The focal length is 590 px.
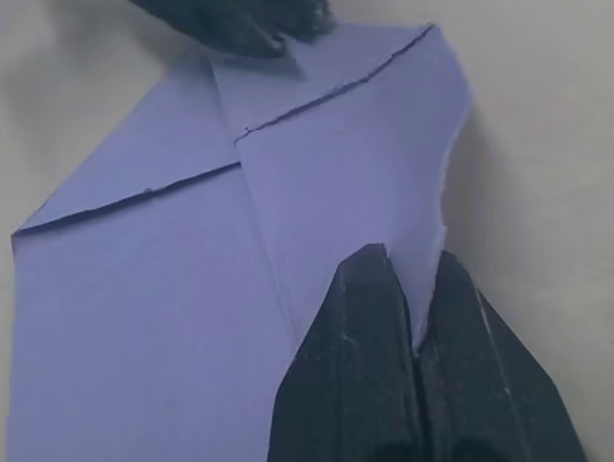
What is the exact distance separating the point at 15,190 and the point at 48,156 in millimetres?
11

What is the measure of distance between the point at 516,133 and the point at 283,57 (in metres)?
0.053

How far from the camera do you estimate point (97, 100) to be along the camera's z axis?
153 mm

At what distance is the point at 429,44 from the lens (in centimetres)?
12.5

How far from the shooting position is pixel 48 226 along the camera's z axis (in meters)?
0.125

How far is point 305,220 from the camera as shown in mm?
109

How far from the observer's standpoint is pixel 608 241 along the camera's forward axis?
10.2cm

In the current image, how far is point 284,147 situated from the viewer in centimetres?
11.8

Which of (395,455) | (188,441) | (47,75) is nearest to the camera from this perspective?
(395,455)

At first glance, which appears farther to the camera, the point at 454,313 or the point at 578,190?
the point at 578,190

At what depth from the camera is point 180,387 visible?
3.87 inches

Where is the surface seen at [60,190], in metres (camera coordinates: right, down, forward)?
(-0.053, -0.009, 0.130)

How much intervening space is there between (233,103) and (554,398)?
9.0cm

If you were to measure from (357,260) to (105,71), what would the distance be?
110mm

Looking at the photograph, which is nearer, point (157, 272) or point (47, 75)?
point (157, 272)

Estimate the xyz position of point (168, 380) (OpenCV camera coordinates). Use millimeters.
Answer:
(-23, 25, 99)

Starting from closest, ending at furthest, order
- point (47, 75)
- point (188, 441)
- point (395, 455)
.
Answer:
point (395, 455), point (188, 441), point (47, 75)

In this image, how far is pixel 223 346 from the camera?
10.1cm

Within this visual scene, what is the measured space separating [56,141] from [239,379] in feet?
0.281

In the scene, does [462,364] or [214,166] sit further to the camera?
[214,166]

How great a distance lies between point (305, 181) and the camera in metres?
0.113

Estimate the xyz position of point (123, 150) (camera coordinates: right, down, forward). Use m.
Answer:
(-0.040, -0.018, 0.130)
